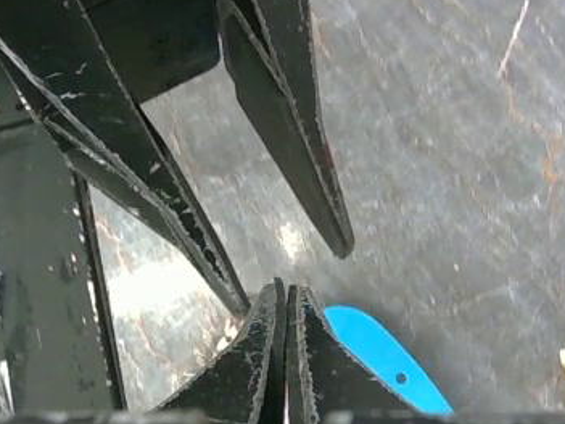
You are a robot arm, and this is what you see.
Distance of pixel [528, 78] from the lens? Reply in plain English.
Looking through the camera, pixel [528, 78] is about 0.425 meters away.

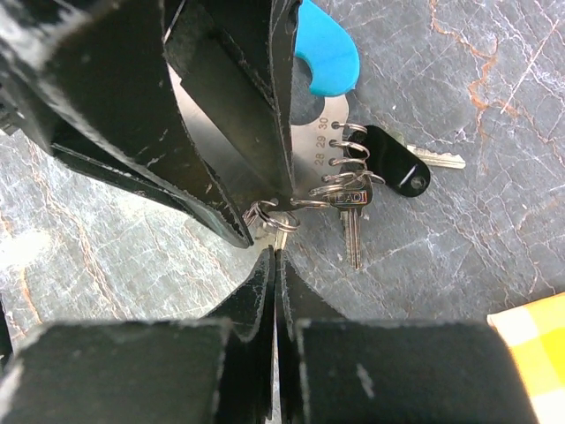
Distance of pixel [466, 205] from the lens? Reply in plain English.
Looking through the camera, pixel [466, 205] is about 0.183 meters away.

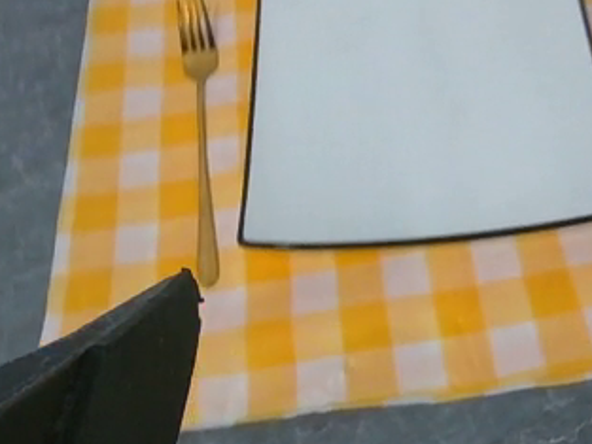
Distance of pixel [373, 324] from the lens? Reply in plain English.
Looking through the camera, pixel [373, 324] is about 0.389 meters away.

